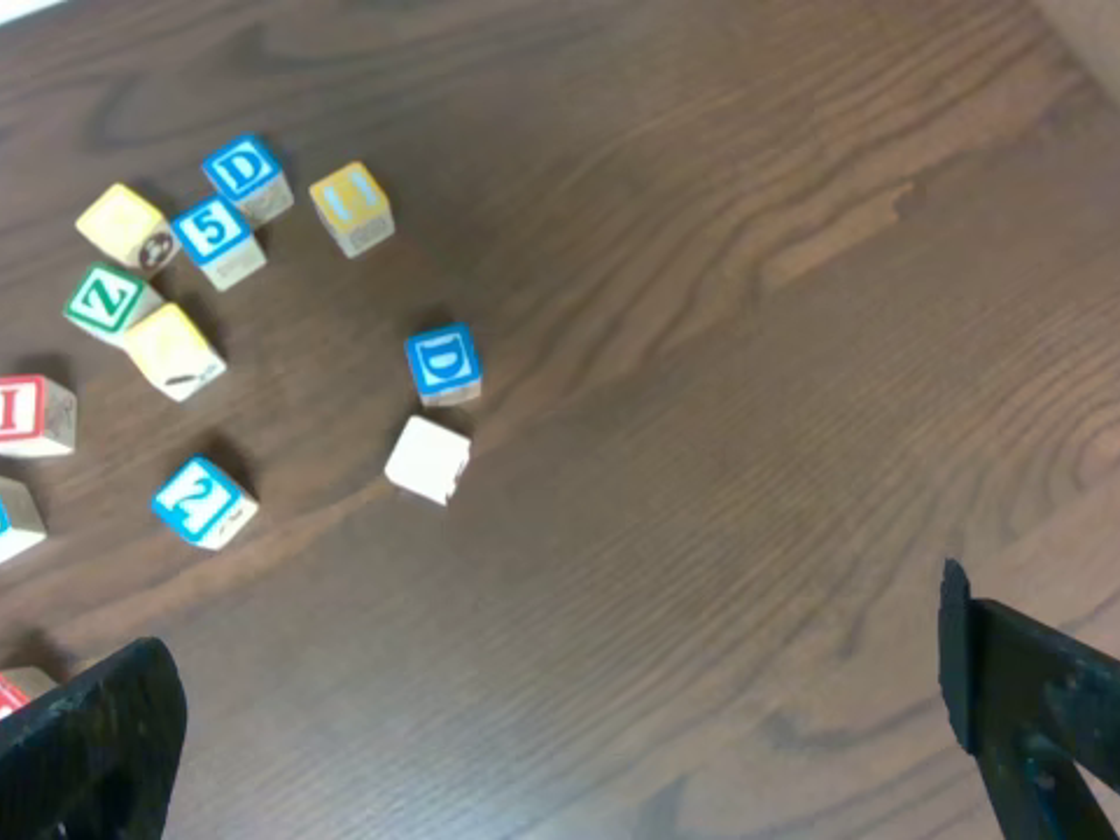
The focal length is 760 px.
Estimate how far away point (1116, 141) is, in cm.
47.2
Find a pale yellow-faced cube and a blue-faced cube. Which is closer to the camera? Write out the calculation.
Pale yellow-faced cube: pixel (353, 208), depth ≈ 39.1 cm
Blue-faced cube: pixel (204, 505), depth ≈ 34.3 cm
Compare the depths: 34.3 < 39.1
Closer to the camera: blue-faced cube
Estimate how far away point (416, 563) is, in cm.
37.5
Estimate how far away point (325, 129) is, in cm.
43.8
